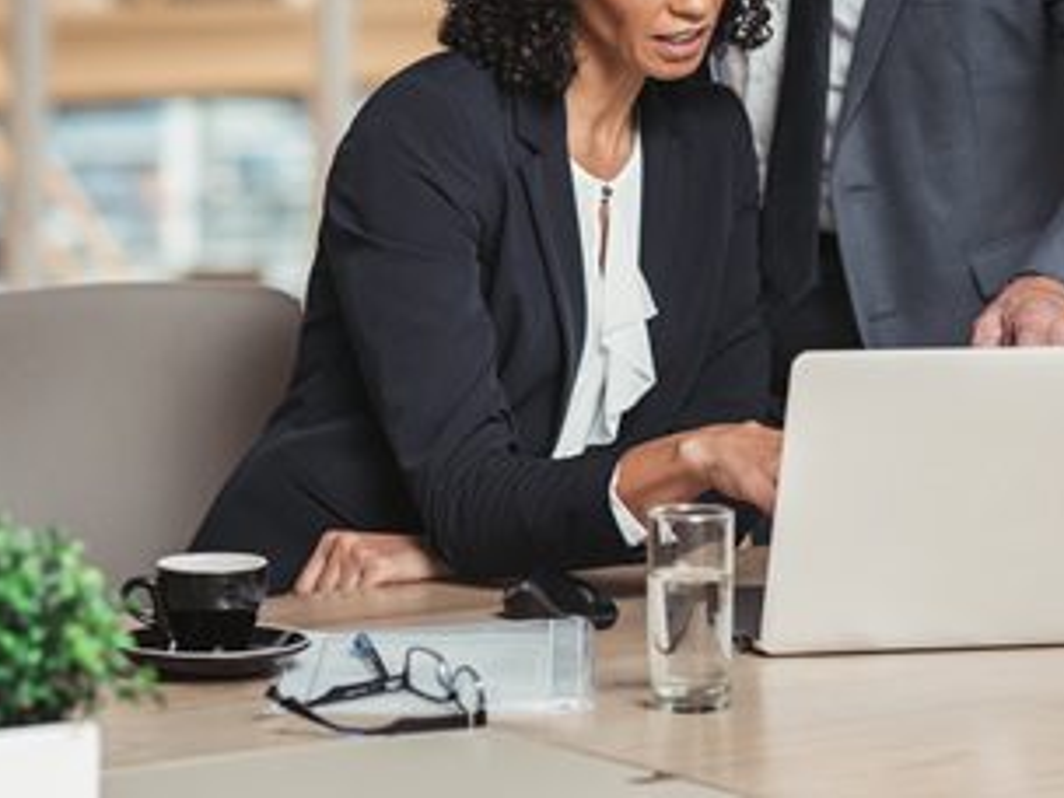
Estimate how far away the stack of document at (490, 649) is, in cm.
358.6
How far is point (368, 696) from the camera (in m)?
3.471
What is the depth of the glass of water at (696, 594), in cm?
345.0
